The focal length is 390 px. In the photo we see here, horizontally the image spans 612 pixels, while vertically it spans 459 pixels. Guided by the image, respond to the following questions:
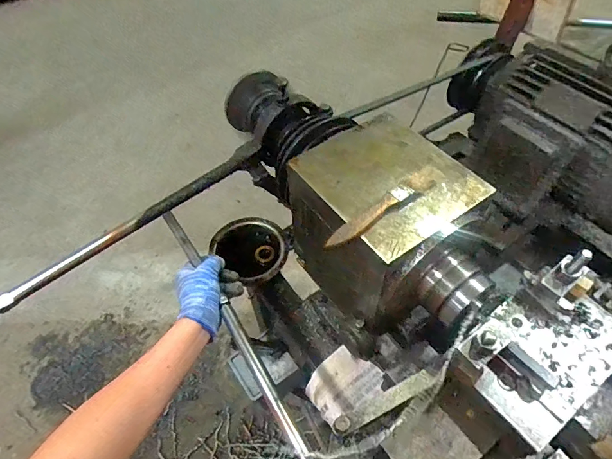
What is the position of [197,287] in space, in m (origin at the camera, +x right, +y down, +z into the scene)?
(-0.139, 0.074, 0.497)

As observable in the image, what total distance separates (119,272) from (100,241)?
1.154 m

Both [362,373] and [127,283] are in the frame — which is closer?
[362,373]

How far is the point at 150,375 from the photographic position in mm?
413

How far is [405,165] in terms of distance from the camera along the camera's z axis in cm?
43.8

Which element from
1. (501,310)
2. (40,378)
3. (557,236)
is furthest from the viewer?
(40,378)

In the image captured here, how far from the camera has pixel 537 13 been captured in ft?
2.472

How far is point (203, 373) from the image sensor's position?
130.7cm

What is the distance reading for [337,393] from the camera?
1.898ft

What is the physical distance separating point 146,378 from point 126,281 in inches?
51.65

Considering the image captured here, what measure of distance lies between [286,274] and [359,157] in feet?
3.609

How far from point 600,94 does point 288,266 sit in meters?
1.146

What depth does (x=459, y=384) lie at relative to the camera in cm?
43.1

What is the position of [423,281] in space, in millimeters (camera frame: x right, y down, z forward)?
(125, 55, 413)

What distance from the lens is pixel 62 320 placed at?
4.802ft

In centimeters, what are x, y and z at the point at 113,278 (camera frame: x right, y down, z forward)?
(-76.4, 19.5, 153.9)

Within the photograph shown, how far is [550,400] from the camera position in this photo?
37.6 centimetres

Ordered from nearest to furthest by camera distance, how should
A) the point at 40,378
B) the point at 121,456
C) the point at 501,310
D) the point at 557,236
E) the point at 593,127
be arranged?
the point at 121,456 < the point at 501,310 < the point at 593,127 < the point at 557,236 < the point at 40,378

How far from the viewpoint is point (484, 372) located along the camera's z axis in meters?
0.392

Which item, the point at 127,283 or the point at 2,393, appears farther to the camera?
the point at 127,283

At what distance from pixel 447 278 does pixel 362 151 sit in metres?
0.175

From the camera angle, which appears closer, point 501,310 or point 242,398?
point 501,310

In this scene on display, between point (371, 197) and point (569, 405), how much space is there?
0.908 ft
